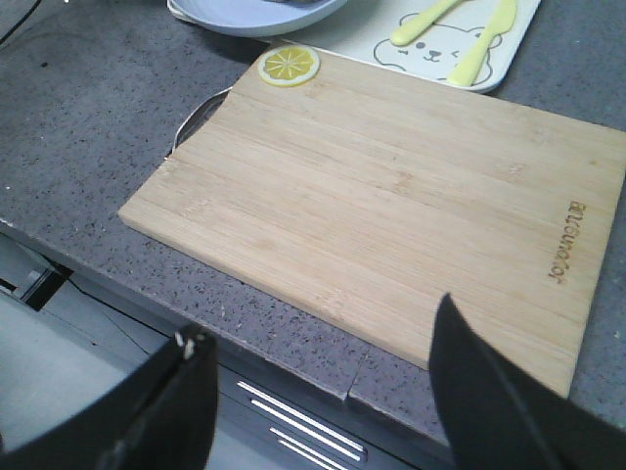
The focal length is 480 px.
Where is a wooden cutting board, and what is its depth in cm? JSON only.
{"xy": [366, 191], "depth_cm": 36.6}
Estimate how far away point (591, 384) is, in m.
0.29
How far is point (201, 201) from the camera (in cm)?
37.4
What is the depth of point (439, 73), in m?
0.46
